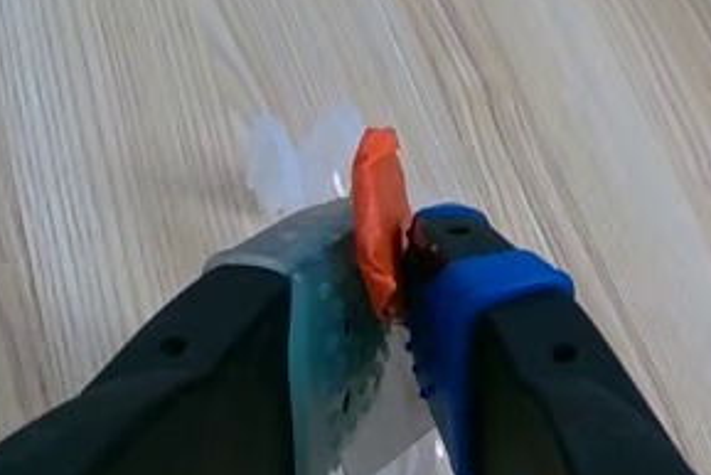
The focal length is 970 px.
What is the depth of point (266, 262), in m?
0.11
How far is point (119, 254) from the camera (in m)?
0.33
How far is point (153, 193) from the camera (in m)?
0.34
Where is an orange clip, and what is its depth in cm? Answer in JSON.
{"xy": [380, 220], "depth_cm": 11.9}
